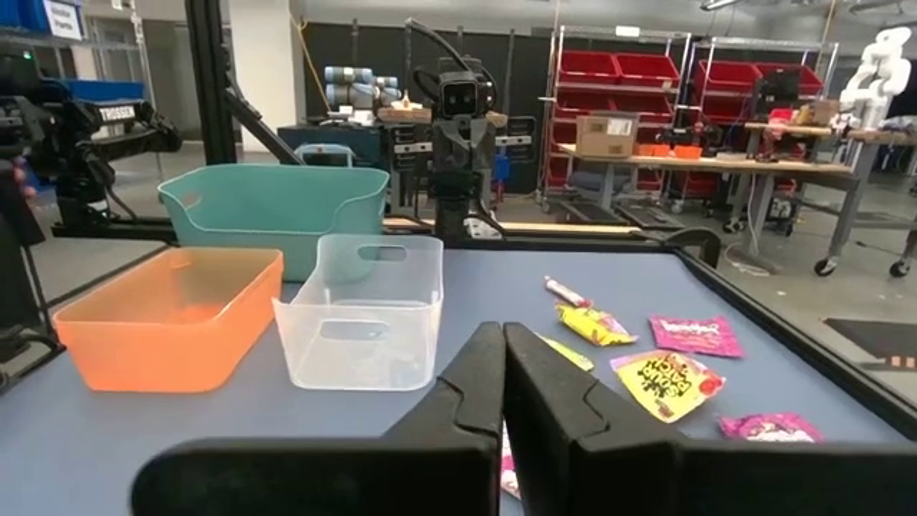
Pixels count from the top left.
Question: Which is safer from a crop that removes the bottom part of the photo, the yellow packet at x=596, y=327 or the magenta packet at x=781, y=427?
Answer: the yellow packet

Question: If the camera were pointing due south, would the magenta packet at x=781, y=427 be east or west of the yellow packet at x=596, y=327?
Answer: west

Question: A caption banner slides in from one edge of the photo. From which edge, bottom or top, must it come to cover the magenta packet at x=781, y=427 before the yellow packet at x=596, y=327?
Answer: bottom

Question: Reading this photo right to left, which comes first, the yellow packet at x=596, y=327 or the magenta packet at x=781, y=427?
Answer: the magenta packet

